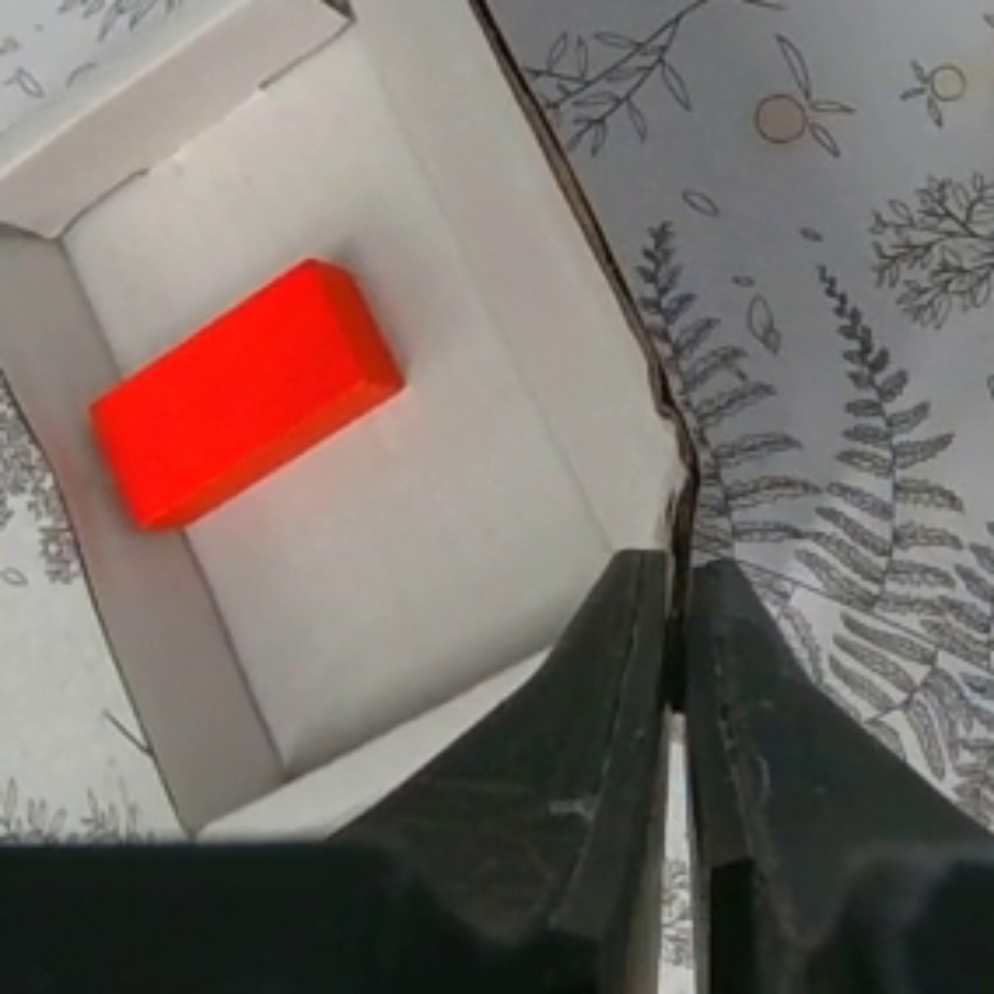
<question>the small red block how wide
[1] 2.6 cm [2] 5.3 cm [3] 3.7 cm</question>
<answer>1</answer>
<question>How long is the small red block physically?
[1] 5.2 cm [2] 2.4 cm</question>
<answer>1</answer>
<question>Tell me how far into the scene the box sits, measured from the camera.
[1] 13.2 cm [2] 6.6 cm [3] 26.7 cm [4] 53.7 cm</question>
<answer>3</answer>
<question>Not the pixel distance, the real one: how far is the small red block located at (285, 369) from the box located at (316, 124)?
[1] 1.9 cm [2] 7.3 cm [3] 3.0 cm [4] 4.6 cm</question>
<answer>4</answer>
